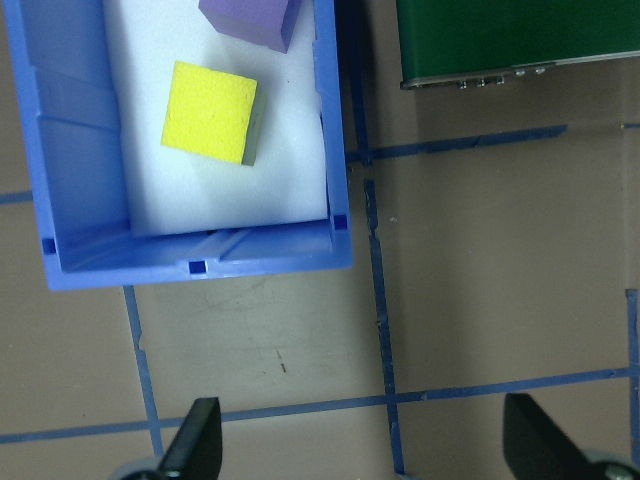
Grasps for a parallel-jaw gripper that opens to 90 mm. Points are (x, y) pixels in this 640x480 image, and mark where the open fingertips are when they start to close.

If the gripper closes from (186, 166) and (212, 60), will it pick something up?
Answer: Yes

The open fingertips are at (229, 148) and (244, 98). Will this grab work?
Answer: No

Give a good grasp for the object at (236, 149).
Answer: [[164, 95], [271, 142]]

